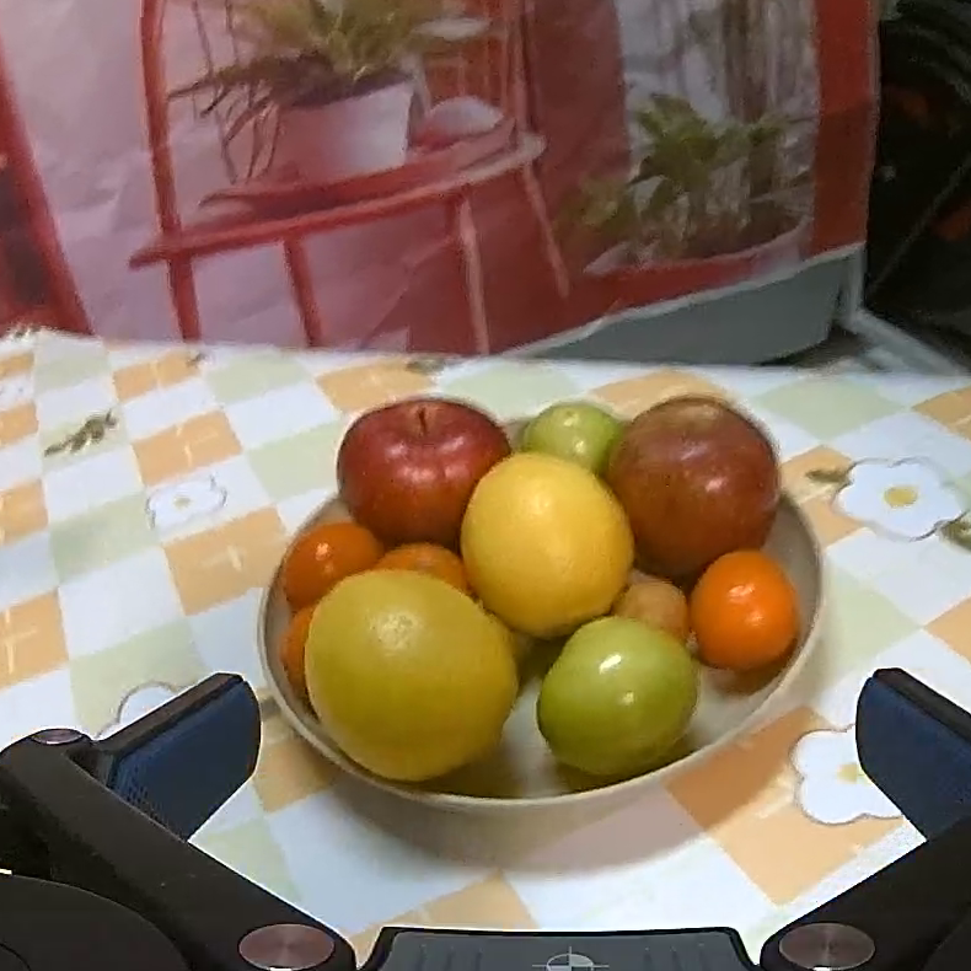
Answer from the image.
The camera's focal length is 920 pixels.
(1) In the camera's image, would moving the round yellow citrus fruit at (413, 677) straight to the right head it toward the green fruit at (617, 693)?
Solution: yes
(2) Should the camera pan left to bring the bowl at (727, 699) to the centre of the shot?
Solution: no
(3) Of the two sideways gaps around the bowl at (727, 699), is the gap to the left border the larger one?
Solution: yes
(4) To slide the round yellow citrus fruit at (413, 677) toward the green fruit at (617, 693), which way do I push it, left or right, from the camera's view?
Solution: right
